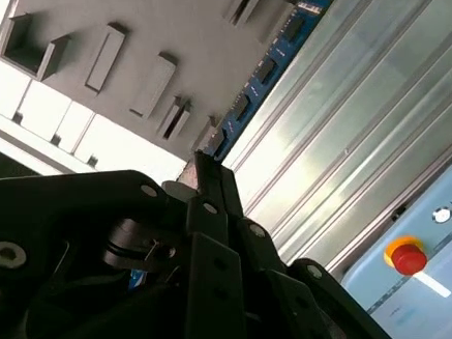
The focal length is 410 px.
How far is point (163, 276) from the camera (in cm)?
10.5
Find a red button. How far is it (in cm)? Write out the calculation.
Pixel: (410, 260)
Edges: (394, 266), (422, 252)
Size in the image = √((422 − 394)² + (266 − 252)²) = 31 px
Actual size ≈ 2.7 cm
Distance from the camera = focal length × actual size / size in the image = 410 × 2.7 / 31 = 35.7 cm
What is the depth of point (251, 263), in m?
0.11
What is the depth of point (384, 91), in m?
0.36
